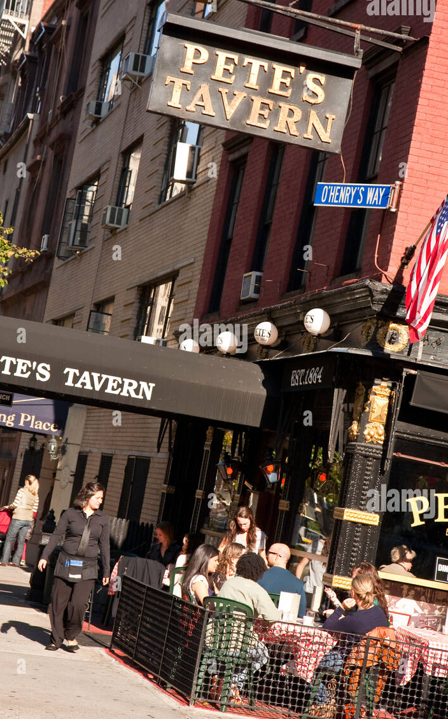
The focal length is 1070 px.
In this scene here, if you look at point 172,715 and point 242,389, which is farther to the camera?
point 242,389

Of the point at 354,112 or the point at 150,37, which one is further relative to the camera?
the point at 150,37

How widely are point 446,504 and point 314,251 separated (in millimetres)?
3862

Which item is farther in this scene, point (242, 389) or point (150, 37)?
point (150, 37)

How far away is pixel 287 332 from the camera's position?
14098 mm

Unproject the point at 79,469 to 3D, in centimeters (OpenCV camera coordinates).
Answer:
(-342, 260, 2526)

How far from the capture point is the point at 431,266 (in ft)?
33.9

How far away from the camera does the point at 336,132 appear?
1073 cm

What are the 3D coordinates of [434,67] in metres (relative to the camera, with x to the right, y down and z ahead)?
(2.32, -3.22, 11.79)

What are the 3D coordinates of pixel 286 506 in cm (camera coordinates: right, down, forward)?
(80, 188, 1369)

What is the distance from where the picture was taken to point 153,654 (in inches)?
417

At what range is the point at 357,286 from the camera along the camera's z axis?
1162 cm

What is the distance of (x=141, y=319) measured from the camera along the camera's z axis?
2225cm

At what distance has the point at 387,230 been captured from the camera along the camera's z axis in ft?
38.7

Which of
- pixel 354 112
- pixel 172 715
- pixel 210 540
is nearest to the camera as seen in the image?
pixel 172 715

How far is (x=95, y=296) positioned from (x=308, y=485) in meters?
13.4

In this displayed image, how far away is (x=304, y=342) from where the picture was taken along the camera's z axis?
1343 centimetres

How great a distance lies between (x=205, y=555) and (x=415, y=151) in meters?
4.90

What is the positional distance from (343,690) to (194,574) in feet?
7.20

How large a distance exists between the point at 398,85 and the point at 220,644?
6.74 meters

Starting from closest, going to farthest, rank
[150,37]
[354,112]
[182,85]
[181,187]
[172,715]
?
[172,715] → [182,85] → [354,112] → [181,187] → [150,37]

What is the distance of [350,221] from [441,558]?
420 centimetres

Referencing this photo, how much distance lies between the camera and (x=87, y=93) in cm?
3037
